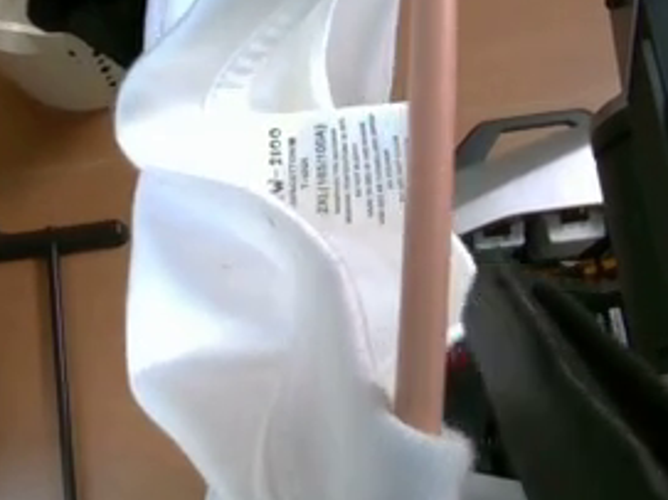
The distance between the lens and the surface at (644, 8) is 0.44 metres.
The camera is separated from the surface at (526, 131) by 1.12 metres.
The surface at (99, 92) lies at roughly 1.22 metres from the camera.
